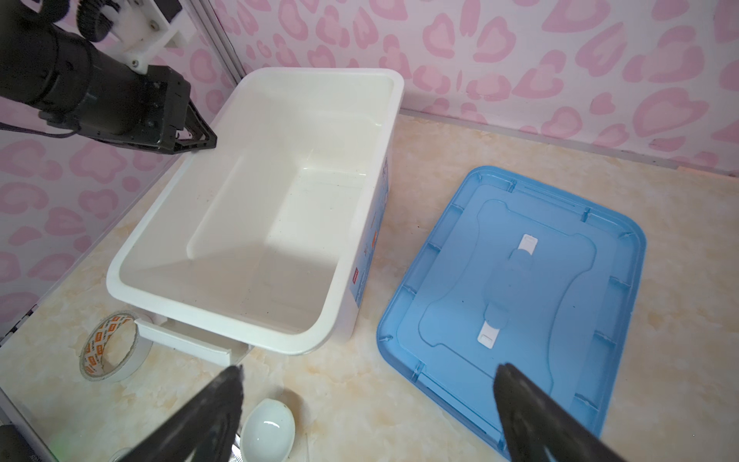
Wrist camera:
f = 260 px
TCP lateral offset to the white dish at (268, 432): left by 11.4 cm
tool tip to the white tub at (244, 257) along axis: 27.9 cm
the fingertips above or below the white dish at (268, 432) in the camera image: above
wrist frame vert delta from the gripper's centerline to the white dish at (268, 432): down by 24.6 cm
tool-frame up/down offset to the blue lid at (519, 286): down by 12.8 cm
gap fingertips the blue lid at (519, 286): 32.4 cm
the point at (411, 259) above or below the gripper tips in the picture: above
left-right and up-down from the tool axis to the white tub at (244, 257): left by 18.4 cm, then down by 12.4 cm
